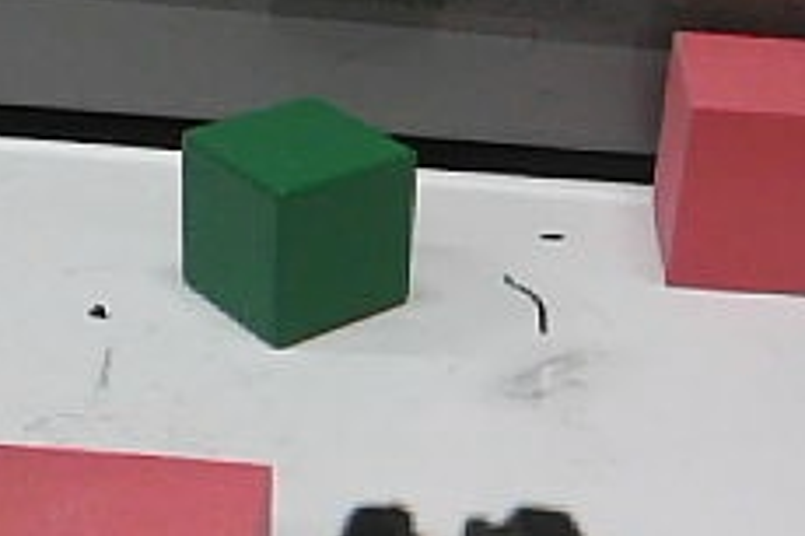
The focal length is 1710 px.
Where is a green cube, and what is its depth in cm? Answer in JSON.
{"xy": [292, 187], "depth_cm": 45.6}
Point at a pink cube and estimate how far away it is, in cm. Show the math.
Pixel: (775, 124)
Edge pixels: (765, 289), (784, 41)
Span in the image = sqrt((784 - 765)^2 + (289 - 41)^2) = 249 px
Physical span: about 7.8 cm
Depth = focal length * physical span / span in the image = 1710 * 7.8 / 249 = 53.6 cm
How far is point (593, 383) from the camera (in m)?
0.473
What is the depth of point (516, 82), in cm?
57.4
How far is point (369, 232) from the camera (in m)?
0.479
